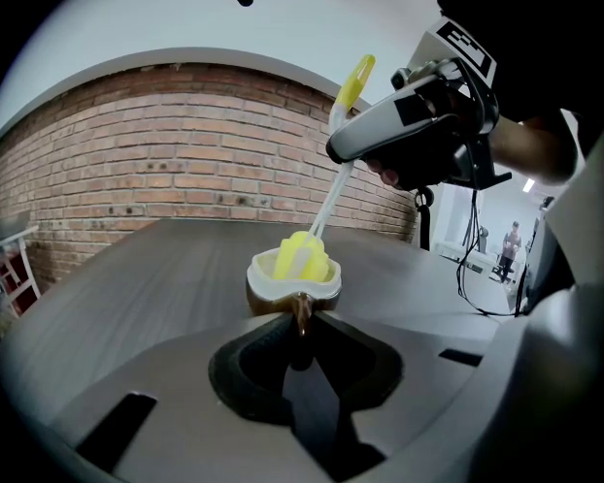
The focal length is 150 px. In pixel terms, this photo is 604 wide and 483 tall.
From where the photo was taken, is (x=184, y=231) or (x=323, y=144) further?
(x=323, y=144)

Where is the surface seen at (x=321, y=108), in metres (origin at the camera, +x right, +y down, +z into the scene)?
(0.098, -0.661, 0.568)

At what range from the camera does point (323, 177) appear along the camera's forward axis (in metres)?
0.697

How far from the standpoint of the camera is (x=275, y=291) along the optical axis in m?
0.109

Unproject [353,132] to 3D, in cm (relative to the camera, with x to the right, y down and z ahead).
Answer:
(3.4, -7.2, 8.0)

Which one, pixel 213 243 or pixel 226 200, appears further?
pixel 226 200

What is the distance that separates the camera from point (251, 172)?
1.839 ft

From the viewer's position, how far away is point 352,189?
0.789 m

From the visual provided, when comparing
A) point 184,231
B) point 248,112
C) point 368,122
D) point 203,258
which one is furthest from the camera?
point 248,112

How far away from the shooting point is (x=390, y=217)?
1.012m

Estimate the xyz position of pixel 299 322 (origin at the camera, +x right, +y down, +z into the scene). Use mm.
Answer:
(-2, 58, 97)

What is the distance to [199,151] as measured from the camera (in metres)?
0.449

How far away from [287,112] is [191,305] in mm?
761

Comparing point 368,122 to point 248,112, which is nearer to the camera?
point 368,122

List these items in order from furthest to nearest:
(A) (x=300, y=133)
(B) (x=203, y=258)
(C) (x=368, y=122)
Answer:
1. (A) (x=300, y=133)
2. (B) (x=203, y=258)
3. (C) (x=368, y=122)

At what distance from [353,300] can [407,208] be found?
49.28 inches

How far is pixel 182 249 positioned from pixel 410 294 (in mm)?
483

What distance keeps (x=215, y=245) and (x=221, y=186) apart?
0.336 metres

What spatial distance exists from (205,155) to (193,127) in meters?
0.131

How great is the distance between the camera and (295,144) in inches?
23.28

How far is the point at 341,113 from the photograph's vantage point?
3.25 inches

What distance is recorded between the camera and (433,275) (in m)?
0.335

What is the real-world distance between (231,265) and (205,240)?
0.157 meters
